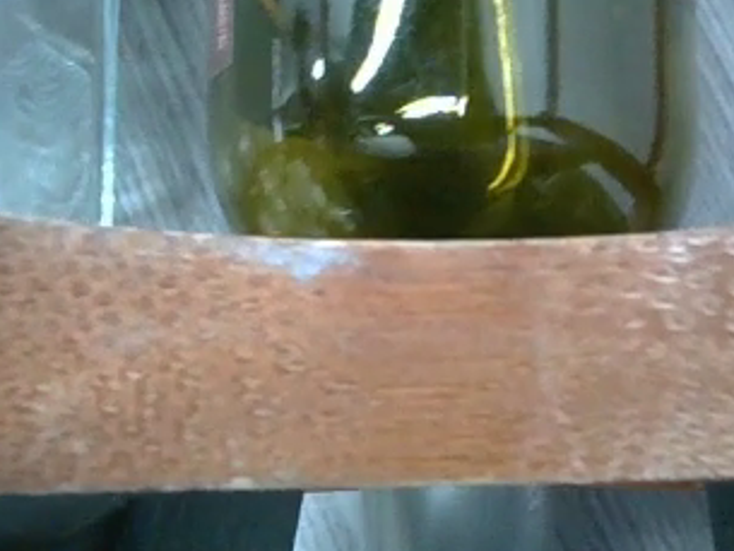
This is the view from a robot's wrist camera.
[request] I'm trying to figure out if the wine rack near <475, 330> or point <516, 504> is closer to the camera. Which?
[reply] The wine rack near <475, 330>.
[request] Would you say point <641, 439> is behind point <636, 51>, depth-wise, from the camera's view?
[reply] No.
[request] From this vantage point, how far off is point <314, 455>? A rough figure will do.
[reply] 63 millimetres.
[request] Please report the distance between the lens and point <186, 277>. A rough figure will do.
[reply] 65 millimetres.
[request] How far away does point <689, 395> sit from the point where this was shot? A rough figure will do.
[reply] 60 millimetres.
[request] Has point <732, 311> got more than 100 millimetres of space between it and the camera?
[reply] No.
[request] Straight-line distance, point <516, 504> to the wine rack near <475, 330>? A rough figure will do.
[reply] 104 millimetres.
